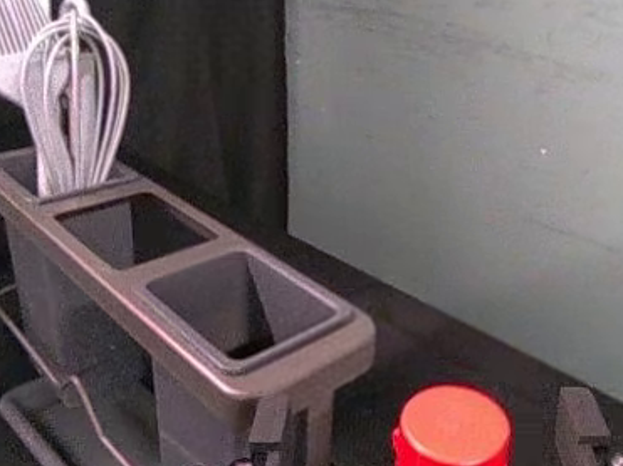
- From the camera, how far is the point at (x=523, y=0)? Answer in millimetres.
- 682 mm.
- Depth to the point at (x=489, y=56), please. Answer in millimetres.
- 733 mm.
- How far is the point at (x=489, y=56) located from the point at (x=580, y=322)? Answer in millimetres.
- 334 mm.
- Depth order question: does the point at (x=620, y=354) come after the point at (x=237, y=252) going away from the camera? Write 1 for yes and 0 for no.
- 1
